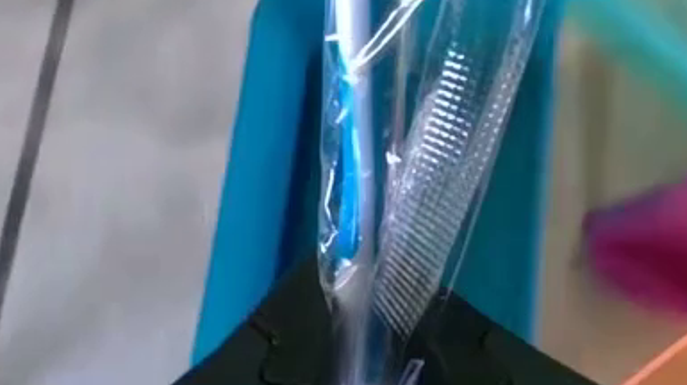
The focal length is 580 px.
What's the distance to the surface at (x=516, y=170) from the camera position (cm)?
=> 26.0 centimeters.
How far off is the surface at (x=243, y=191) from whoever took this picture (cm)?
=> 25.8 centimeters.
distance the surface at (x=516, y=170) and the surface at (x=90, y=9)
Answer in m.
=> 1.677 meters.
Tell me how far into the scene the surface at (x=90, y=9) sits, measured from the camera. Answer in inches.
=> 64.0 inches.
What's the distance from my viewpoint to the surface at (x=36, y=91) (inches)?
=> 64.1 inches.
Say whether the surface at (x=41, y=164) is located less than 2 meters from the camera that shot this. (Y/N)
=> Y.
